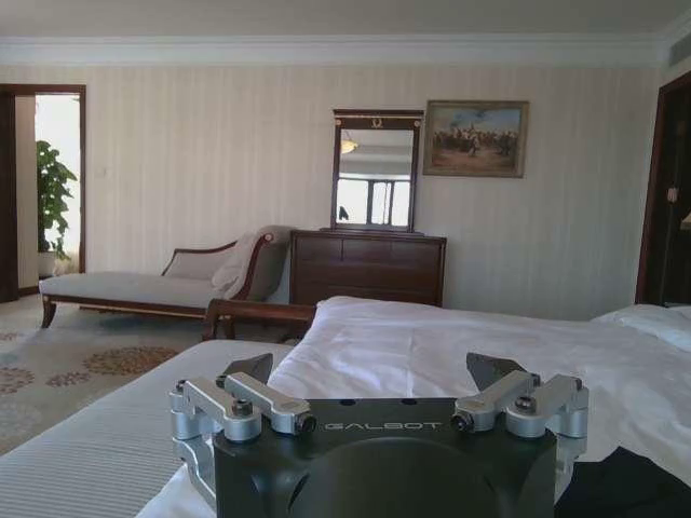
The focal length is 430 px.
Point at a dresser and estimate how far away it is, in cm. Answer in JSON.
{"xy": [368, 267], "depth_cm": 314.0}
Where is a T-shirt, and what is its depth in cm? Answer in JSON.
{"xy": [625, 486], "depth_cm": 39.4}
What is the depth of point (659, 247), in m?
3.177
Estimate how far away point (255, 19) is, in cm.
326.0
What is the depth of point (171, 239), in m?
3.845
